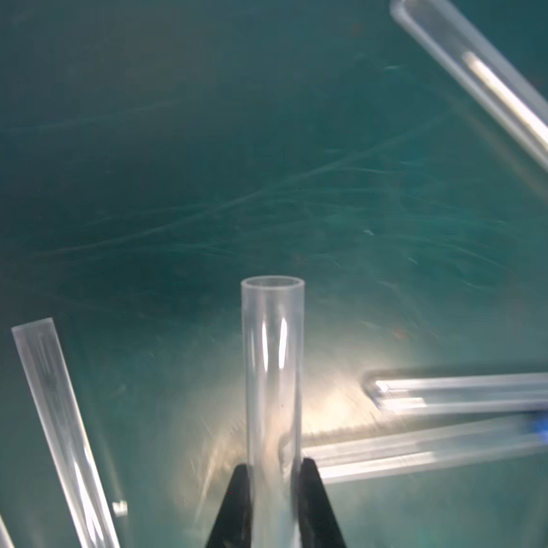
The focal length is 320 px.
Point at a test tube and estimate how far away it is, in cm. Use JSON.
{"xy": [425, 13], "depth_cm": 15.1}
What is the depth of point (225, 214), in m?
0.152
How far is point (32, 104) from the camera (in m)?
0.138
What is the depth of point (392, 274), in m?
0.165
